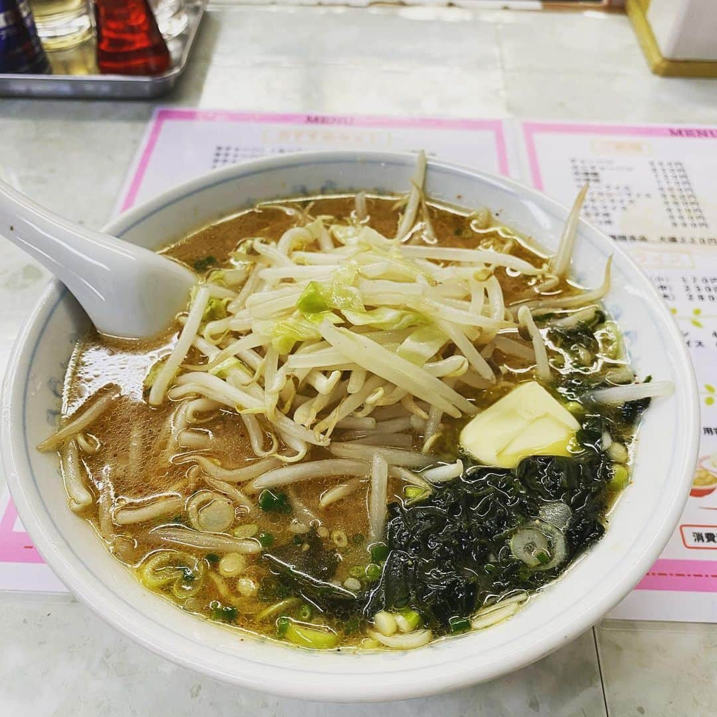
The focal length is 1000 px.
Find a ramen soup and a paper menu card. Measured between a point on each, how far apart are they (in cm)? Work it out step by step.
Ramen soup: at (358, 424), depth ~ 32.7 cm
Paper menu card: at (296, 132), depth ~ 50.0 cm
Offset in the image plane ~ 13.8 cm
Depth offset = 50.0 - 32.7 = 17.3 cm
Distance = sqrt(offset in the image plane**2 + depth offset**2) = sqrt(13.8**2 + 17.3**2) = 22.1 cm
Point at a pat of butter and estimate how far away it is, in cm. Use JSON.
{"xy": [519, 427], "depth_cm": 32.2}
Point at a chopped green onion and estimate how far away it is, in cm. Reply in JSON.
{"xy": [311, 636], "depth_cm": 28.7}
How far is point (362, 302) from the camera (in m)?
0.329
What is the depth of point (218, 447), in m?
0.327
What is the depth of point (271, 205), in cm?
39.5
